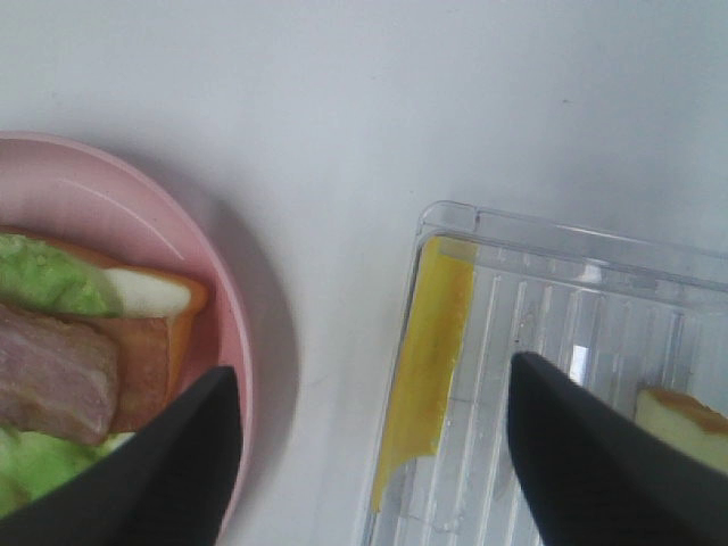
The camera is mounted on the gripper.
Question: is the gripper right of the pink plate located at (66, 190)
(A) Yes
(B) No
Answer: (A) Yes

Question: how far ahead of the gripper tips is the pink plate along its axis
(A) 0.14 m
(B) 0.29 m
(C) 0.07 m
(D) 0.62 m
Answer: (A) 0.14 m

